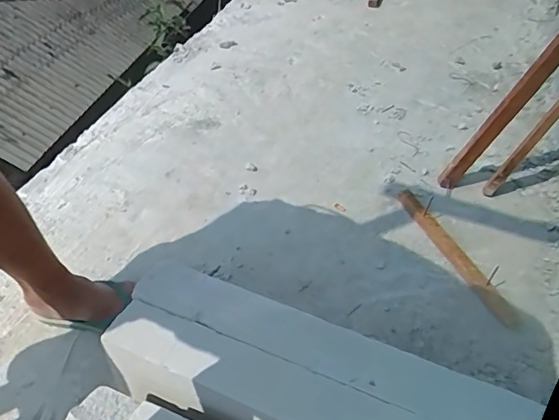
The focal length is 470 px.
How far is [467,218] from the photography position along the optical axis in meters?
1.01

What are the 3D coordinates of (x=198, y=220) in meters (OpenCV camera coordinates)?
(-0.173, 0.022, 1.015)

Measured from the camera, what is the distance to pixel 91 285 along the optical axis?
0.82 metres

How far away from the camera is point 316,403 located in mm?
541

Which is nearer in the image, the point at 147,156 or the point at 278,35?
the point at 147,156

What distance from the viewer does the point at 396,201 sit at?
3.383ft

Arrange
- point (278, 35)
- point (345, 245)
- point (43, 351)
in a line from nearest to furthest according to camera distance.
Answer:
point (43, 351) → point (345, 245) → point (278, 35)

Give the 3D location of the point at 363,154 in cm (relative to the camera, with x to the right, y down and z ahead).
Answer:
(20.5, -13.5, 115.5)

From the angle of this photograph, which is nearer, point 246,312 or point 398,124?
point 246,312

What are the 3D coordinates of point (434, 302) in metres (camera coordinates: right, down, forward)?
(0.277, 0.166, 0.846)

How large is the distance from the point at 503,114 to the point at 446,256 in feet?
1.02

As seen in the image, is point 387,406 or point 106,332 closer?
point 387,406

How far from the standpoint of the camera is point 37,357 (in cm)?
80.0

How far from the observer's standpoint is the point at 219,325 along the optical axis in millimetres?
626

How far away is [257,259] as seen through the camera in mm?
940

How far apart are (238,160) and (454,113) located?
60.2 cm

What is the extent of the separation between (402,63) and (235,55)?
1.681ft

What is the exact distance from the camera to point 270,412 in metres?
0.53

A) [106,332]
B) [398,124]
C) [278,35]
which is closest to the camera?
[106,332]

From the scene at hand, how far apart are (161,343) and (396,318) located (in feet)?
1.40

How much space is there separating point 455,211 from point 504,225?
99 millimetres

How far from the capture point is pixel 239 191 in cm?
106.6

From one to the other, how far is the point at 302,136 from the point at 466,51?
2.236 ft
